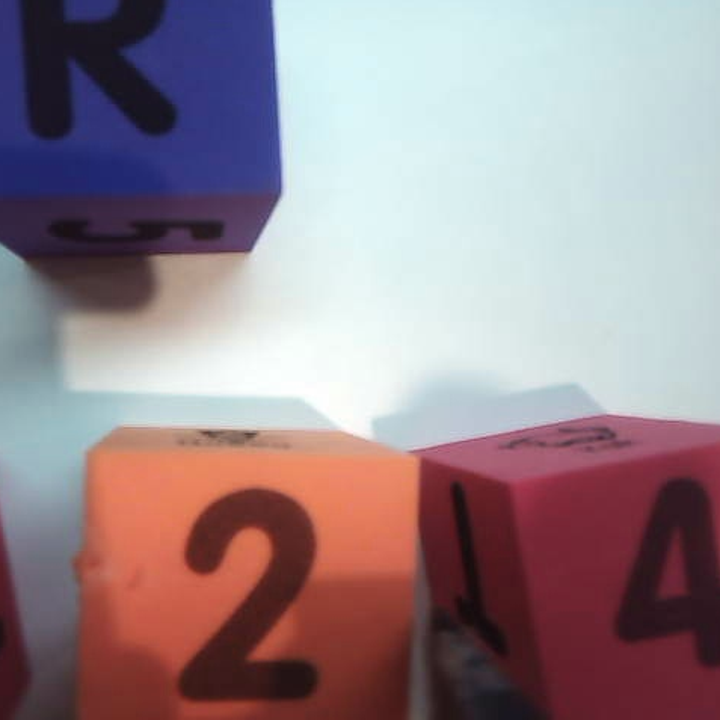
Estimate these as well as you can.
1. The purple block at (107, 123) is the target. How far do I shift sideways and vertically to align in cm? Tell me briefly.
1.5 centimetres left and 6.1 centimetres up, then it's aligned.
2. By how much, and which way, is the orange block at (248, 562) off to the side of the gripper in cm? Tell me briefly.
Probably 0.6 centimetres right.
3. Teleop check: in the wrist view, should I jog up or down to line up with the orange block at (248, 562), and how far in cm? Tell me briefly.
Approximately 0.3 centimetres up.
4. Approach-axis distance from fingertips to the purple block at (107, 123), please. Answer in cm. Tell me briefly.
4.1 centimetres or so.
